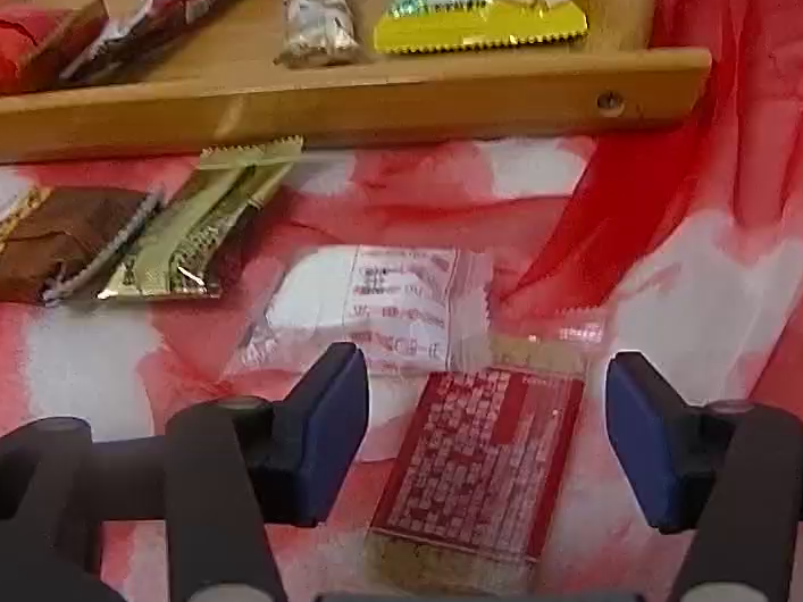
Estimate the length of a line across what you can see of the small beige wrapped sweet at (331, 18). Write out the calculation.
True span ≈ 3.0 cm
Endpoints: (283, 22), (358, 16)
Apparent span = √((358 - 283)² + (22 - 16)²) = 75 px
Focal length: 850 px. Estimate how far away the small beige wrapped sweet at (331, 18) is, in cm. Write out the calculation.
Distance = focal length · true span / apparent span = 850 · 3.0 / 75 = 34.0 cm
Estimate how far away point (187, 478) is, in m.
0.077
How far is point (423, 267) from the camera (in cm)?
21.4
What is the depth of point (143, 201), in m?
0.253
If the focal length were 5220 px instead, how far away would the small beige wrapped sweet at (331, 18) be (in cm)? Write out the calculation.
Distance = focal length · true span / apparent span = 5220 · 3.0 / 75 = 208.8 cm
